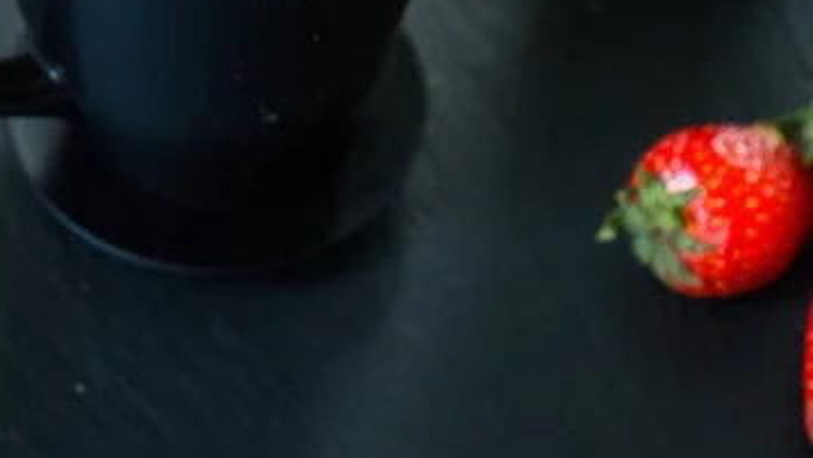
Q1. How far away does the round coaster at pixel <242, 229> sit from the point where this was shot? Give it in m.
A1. The camera's distance to the round coaster at pixel <242, 229> comes out to 0.572 m.

